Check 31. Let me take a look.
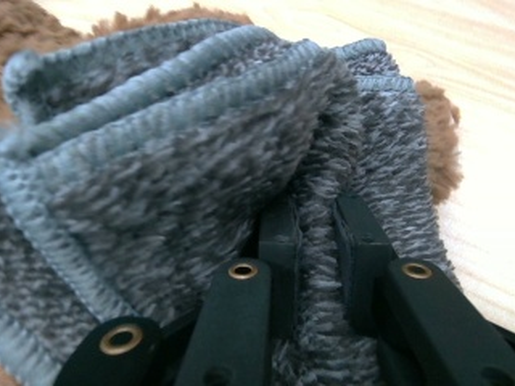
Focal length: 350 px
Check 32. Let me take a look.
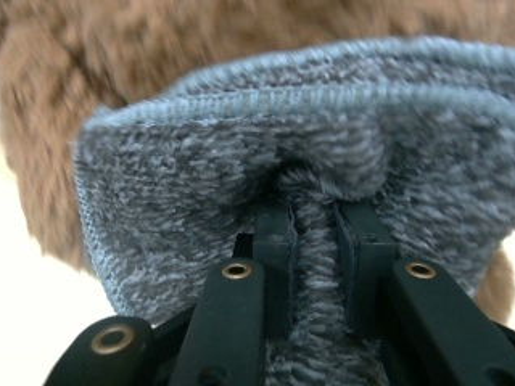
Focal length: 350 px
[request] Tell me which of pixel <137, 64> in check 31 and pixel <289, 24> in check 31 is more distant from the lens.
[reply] Pixel <289, 24> in check 31.
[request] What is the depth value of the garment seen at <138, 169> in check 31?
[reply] 0.071 meters.
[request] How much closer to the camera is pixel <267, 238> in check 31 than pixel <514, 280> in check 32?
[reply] 0.070 meters.
